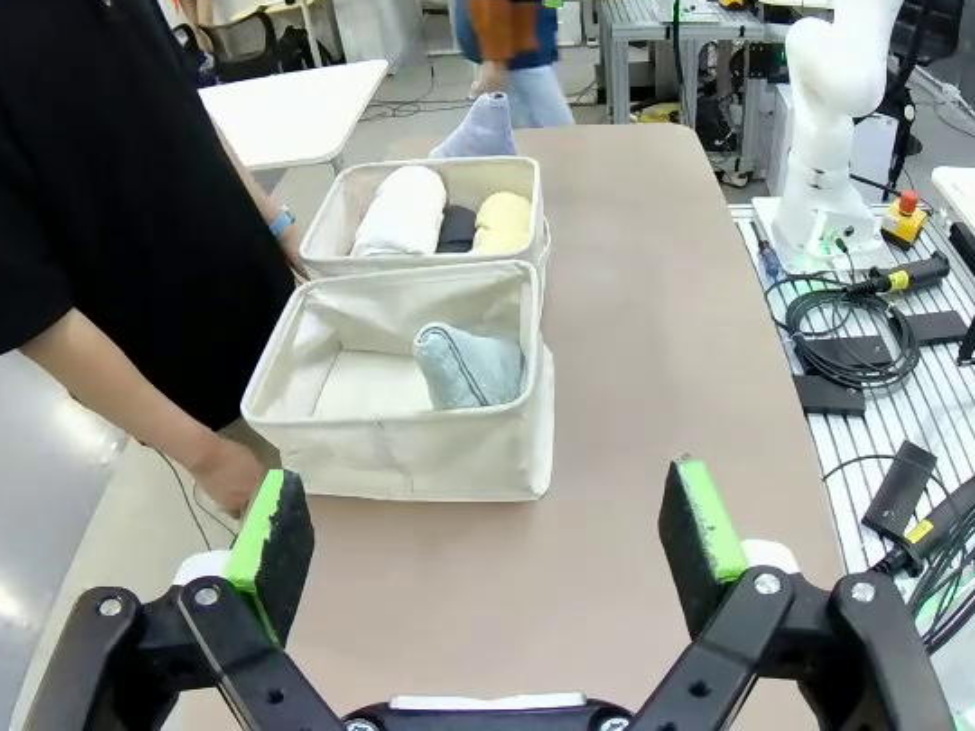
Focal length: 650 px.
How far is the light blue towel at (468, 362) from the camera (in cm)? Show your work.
True size ~ 6.4 cm
Edges: (468, 333), (468, 407)
Size in pixels = 407 - 333 = 74 px
Distance from the camera = focal length * true size / size in pixels = 650 * 6.4 / 74 = 56.2 cm
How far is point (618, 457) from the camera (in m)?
0.647
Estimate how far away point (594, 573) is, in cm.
55.4
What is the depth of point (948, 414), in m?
0.765
